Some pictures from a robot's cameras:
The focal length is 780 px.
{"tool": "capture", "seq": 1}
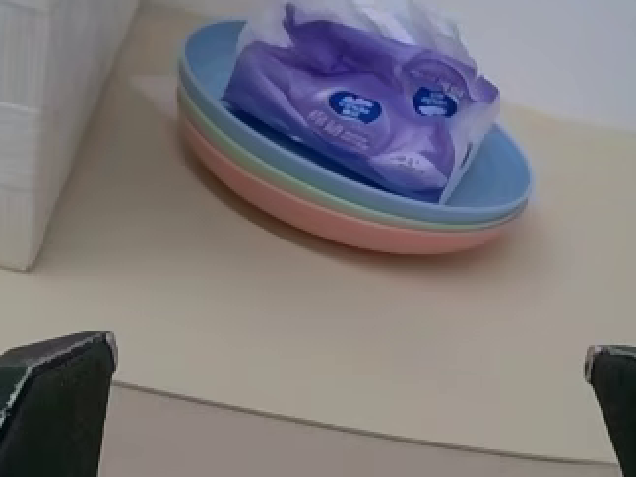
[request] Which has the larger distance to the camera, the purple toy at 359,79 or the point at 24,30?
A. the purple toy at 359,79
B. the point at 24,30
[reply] A. the purple toy at 359,79
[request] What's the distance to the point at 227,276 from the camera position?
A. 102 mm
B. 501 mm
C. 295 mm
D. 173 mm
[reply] C. 295 mm
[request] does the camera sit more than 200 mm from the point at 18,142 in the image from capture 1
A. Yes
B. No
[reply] A. Yes
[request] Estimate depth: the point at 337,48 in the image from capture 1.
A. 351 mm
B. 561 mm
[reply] A. 351 mm
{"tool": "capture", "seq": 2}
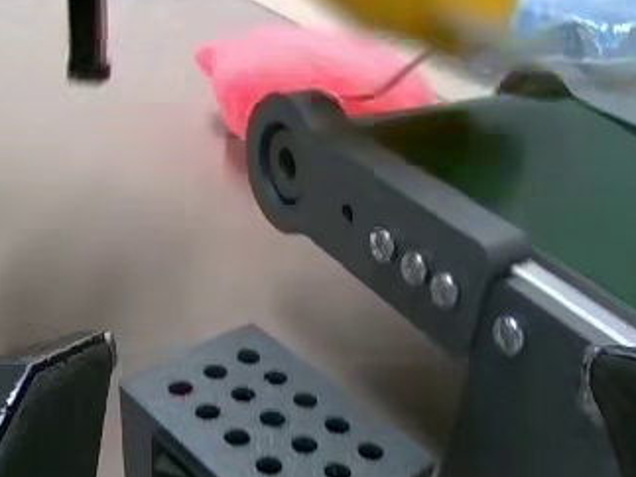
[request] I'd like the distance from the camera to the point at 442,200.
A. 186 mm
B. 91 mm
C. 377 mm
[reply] A. 186 mm
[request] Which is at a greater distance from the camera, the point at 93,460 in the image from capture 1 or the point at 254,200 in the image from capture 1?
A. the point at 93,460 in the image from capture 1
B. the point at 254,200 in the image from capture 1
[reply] B. the point at 254,200 in the image from capture 1
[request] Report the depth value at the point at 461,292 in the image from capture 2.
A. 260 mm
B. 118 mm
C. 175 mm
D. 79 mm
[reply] C. 175 mm
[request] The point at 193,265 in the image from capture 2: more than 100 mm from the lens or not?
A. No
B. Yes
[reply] B. Yes
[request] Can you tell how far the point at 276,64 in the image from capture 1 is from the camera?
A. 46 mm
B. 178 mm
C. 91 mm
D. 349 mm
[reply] D. 349 mm
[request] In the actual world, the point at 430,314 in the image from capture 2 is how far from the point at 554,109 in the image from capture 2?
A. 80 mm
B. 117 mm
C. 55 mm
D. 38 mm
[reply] B. 117 mm
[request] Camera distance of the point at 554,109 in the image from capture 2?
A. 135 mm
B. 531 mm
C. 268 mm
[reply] C. 268 mm
